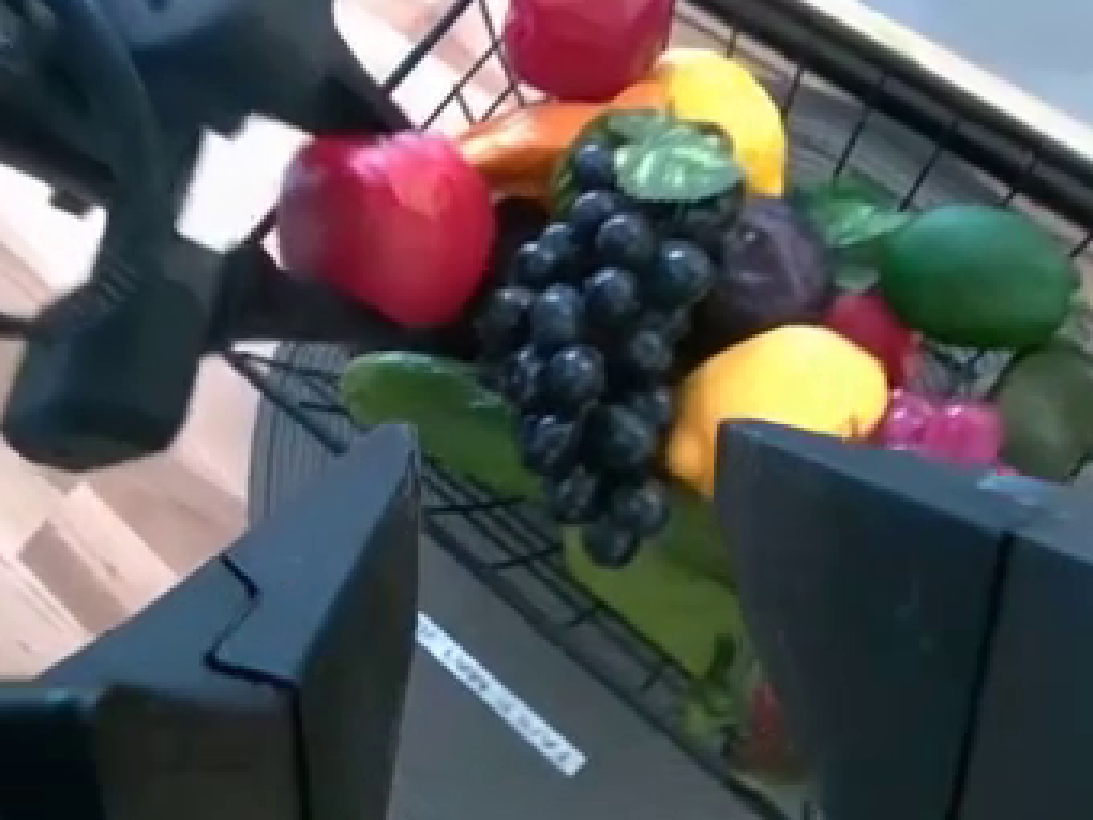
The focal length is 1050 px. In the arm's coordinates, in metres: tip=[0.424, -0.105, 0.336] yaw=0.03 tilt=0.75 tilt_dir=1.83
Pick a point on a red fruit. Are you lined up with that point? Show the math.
Red fruit: at (586, 1)
Where the gripper would land, going straight down: (670, 620)
Offset right in the image ≈ -0.013 m
Offset up in the image ≈ 0.203 m
Image right, in the arm's axes = (cos(yaw), sin(yaw)) = (cos(0.03), sin(0.03)) = (1.000, 0.030)
Image up, in the arm's axes = (-sin(yaw), cos(yaw)) = (-0.030, 1.000)
Move = offset right * image right + offset up * image up = -0.013 * (1.000, 0.030) + 0.203 * (-0.030, 1.000) = (-0.019, 0.203) m
New position = tip + move = (0.424, -0.105) + (-0.019, 0.203) = (0.405, 0.098) m
Length of the move = sqrt((-0.019)^2 + 0.203^2) = 0.204 m
Lined up (within 0.02 m)? 0.204 >= 0.02, so no
